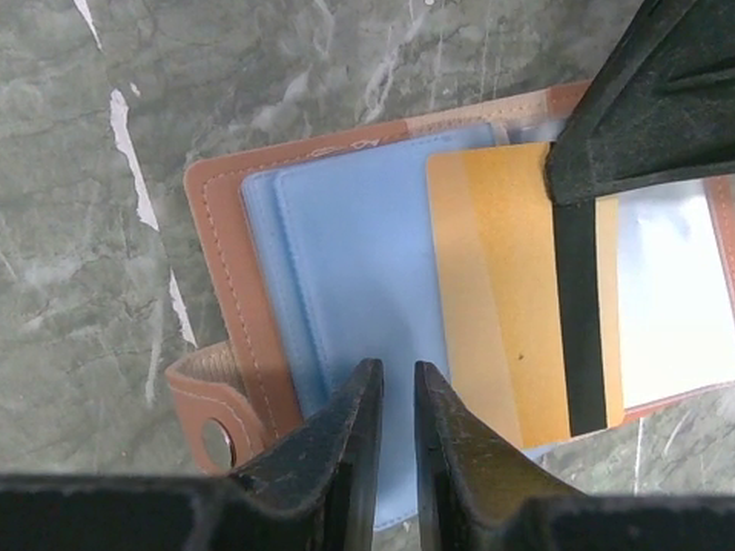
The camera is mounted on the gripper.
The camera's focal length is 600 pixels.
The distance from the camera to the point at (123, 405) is 139 millimeters.
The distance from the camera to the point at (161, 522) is 33 millimeters.
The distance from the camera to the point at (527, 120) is 167 millimeters.
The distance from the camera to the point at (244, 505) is 39 millimeters.
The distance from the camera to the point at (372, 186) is 150 millimeters.
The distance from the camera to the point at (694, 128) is 146 millimeters.
